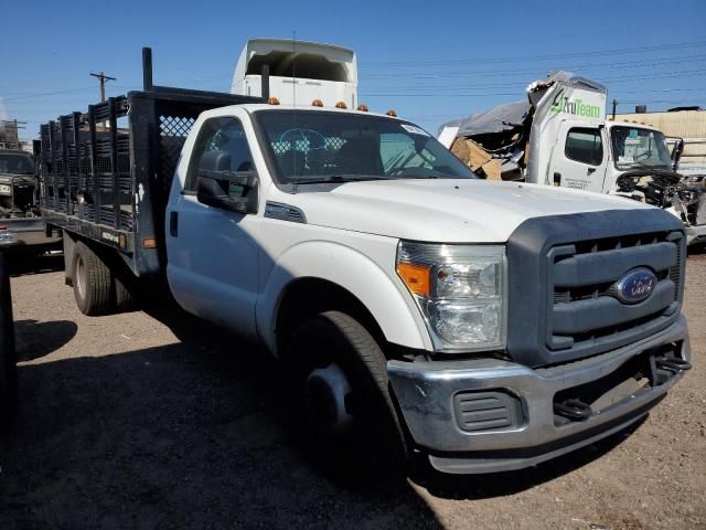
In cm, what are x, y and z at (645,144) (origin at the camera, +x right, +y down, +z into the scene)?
(523, -216, 1048)

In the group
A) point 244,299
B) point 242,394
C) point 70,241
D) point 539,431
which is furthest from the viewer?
point 70,241

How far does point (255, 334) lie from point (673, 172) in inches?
341

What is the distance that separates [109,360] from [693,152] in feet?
78.0

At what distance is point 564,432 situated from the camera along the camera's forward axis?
2.43 m

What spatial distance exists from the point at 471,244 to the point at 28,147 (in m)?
21.8

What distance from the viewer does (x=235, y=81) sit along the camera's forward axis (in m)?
9.65

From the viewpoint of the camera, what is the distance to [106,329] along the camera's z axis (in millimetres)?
5793

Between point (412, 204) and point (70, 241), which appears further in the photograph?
point (70, 241)

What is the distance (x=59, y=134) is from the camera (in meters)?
6.88

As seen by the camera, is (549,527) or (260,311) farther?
(260,311)

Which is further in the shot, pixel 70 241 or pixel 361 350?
pixel 70 241

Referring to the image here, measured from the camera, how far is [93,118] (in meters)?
5.55

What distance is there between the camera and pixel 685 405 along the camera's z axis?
4.02m

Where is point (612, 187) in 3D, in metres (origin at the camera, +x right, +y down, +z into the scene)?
(4.31, -1.29, 9.73)

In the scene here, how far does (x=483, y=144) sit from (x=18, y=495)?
39.4ft

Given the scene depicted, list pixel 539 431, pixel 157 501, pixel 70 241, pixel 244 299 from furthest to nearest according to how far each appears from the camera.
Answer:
pixel 70 241, pixel 244 299, pixel 157 501, pixel 539 431

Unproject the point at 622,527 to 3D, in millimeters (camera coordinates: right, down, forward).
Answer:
(1243, 1207, 2703)

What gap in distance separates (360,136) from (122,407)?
2.45m

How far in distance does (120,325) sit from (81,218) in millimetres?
1250

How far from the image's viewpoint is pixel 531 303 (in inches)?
93.4

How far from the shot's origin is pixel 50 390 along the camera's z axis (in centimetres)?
423

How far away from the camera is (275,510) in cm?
283
